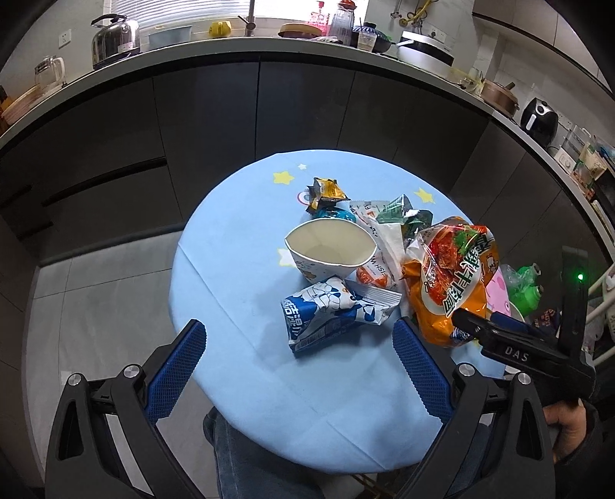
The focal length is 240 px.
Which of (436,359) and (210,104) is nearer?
(436,359)

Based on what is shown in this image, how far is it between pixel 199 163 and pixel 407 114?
2.971ft

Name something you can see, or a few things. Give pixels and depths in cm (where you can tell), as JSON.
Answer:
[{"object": "round blue table", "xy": [239, 269], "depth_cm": 28.2}, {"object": "kettle", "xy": [116, 37]}, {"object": "squashed paper cup", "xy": [330, 249], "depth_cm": 23.9}]

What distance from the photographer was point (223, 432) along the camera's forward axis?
0.223 m

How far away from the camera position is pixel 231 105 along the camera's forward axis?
63.3 centimetres

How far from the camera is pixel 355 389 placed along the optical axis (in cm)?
21.4

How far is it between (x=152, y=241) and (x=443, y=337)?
1.148 m

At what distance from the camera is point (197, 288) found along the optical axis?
258mm

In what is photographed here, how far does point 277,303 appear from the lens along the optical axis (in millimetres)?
264

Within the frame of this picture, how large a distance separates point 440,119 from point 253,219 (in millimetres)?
1140

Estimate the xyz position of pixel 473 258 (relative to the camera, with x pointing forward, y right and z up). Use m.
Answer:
(0.220, 0.197, 0.000)

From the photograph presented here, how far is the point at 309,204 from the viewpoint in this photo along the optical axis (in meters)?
0.368

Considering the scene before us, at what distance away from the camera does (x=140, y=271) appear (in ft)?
2.825

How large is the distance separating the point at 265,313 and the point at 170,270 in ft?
2.679

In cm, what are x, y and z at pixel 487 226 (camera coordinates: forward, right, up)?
(119.1, 122.0, 21.1)

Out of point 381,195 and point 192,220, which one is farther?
point 381,195

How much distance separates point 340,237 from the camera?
23.4 centimetres

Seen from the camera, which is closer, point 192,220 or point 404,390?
point 404,390
